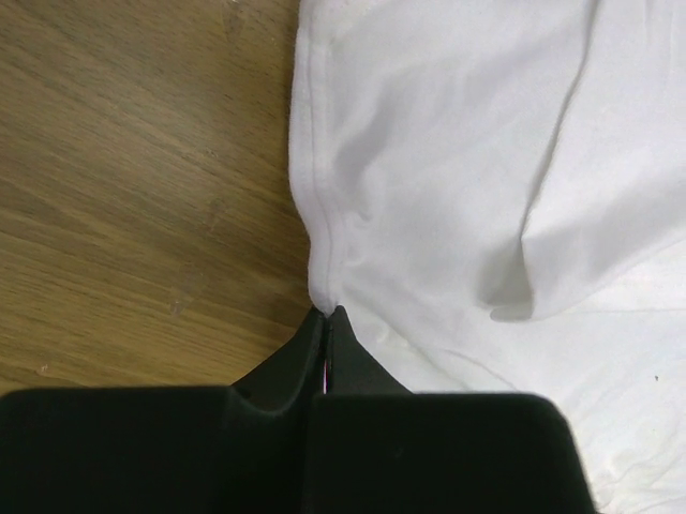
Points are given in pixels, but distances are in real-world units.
* **distance between the spot at pixel (652,177) and the spot at pixel (585,41):** 6.1 centimeters.
* **straight-line distance the spot at pixel (119,40) to the spot at pixel (119,381):** 13.2 centimeters.
* **nearer the camera, the spot at pixel (652,177) or the spot at pixel (399,92):** The spot at pixel (399,92).
* **the spot at pixel (265,203) distance from lens:** 14.7 centimeters.
* **more distant of the spot at pixel (119,381) / the spot at pixel (5,131):** The spot at pixel (119,381).
* **the spot at pixel (119,40) observed depth:** 11.8 centimeters.
* **estimated depth of the spot at pixel (585,41):** 13.3 centimeters.
